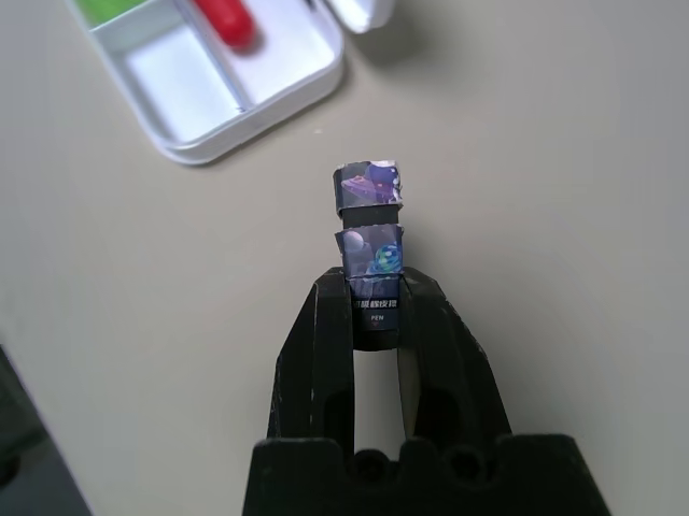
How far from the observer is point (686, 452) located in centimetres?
16.2

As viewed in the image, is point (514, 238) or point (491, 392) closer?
point (491, 392)

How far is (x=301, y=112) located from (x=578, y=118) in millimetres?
118

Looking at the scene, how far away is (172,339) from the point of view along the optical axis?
0.539ft

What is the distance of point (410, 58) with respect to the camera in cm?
18.3

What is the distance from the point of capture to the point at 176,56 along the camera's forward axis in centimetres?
17.6

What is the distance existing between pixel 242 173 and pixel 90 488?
133 millimetres

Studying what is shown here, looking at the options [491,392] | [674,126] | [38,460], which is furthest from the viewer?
[674,126]

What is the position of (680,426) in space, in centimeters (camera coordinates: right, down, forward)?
(13.4, 6.5, 16.3)

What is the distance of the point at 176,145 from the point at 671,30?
22.0 cm

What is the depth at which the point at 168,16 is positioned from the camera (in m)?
0.17

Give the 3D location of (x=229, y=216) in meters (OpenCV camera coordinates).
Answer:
(-0.044, -0.017, 0.171)

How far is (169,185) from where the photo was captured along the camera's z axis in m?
0.17

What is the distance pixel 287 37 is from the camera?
6.93 inches

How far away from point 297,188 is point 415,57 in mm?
78

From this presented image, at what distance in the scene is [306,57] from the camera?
0.17 m

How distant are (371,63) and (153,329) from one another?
143 millimetres

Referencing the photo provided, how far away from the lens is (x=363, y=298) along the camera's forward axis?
113 mm

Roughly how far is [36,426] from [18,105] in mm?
130

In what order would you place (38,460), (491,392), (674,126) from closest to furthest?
(491,392) → (38,460) → (674,126)

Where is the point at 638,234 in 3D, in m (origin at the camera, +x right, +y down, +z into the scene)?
(0.125, -0.010, 0.173)

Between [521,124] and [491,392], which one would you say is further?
[521,124]
